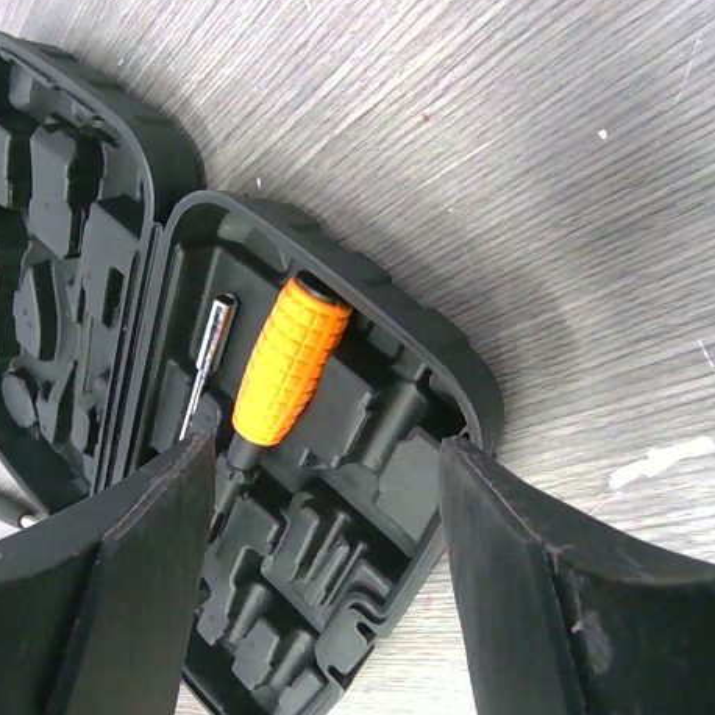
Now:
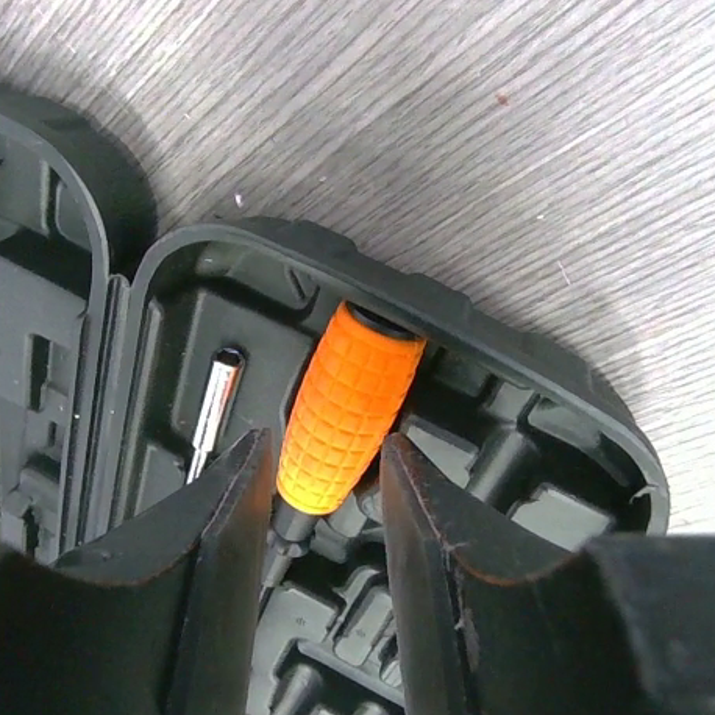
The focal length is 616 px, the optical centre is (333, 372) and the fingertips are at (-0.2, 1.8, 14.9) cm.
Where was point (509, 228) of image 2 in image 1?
[430, 217]
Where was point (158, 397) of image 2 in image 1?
[179, 323]
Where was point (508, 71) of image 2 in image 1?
[430, 96]
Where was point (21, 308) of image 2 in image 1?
[107, 246]
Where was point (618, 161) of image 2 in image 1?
[503, 169]
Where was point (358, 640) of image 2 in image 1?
[289, 557]
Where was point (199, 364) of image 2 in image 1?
[209, 303]
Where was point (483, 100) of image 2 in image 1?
[414, 117]
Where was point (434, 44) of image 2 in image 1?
[384, 75]
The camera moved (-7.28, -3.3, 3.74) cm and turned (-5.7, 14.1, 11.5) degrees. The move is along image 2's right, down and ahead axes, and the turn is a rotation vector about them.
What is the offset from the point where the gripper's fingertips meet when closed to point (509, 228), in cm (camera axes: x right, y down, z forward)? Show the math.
Same point in image 1: (430, 217)
Lens distortion: small
Corrected for the turn = (430, 217) rotated by (5.7, -14.1, -11.5) degrees = (239, 149)
Disparity in x = 239 − 509 = -270 px
Pixels from centre = 239 − 333 = -94 px
Depth = (focal length × move right − pixels from centre × move ahead) ÷ disparity = (616 × (-7.28) − (-94) × 3.74) ÷ (-270) = (-4484.48 − (-351.56)) ÷ (-270) = -4132.92 ÷ (-270) = 15.3 cm
Right of the camera = (x − centre x) × depth ÷ focal length = (509 − 333) × 15.3 ÷ 616 = 4.4 cm
Down from the camera = (y − centre y) × depth ÷ focal length = (228 − 372) × 15.3 ÷ 616 = -3.6 cm
From the fingertips = (right, down, depth) − fingertips = (4.4, -3.6, 15.3) − (-0.2, 1.8, 14.9) = (4.6, -5.4, 0.4) cm
If I closed now, would that point be between the fingertips? no
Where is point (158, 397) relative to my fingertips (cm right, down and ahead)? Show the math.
Same point in image 1: (179, 323)
Lens distortion: small
Corrected for the turn = (179, 323) rotated by (5.7, -14.1, -11.5) degrees = (-13, 304)
Disparity in x = -13 − 158 = -171 px
Pixels from centre = -13 − 333 = -346 px
Depth = (focal length × move right − pixels from centre × move ahead) ÷ disparity = (616 × (-7.28) − (-346) × 3.74) ÷ (-171) = (-4484.48 − (-1294.04)) ÷ (-171) = -3190.44 ÷ (-171) = 18.7 cm
Right of the camera = (x − centre x) × depth ÷ focal length = (158 − 333) × 18.7 ÷ 616 = -5.3 cm
Down from the camera = (y − centre y) × depth ÷ focal length = (397 − 372) × 18.7 ÷ 616 = 0.8 cm
From the fingertips = (right, down, depth) − fingertips = (-5.3, 0.8, 18.7) − (-0.2, 1.8, 14.9) = (-5.1, -1.0, 3.8) cm
If I closed now, would that point be between the fingertips? no
